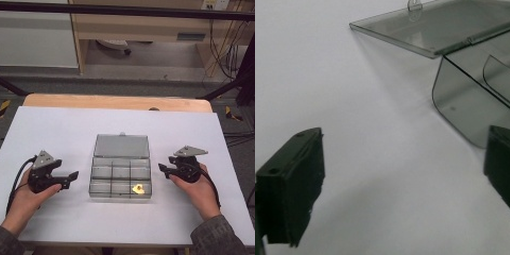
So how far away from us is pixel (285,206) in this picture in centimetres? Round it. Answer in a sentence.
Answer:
It's about 7 cm away.
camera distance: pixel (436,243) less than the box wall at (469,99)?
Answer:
yes
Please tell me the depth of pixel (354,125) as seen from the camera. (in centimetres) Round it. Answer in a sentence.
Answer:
The depth is 17 cm.
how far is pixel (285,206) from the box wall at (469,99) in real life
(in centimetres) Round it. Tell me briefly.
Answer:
Best guess: 12 cm.
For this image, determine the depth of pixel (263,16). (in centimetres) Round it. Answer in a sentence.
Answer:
Pixel (263,16) sits about 24 cm away.
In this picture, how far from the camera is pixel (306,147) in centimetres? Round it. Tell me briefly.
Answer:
Close to 8 cm.
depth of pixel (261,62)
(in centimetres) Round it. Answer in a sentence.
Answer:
It's 20 cm away.
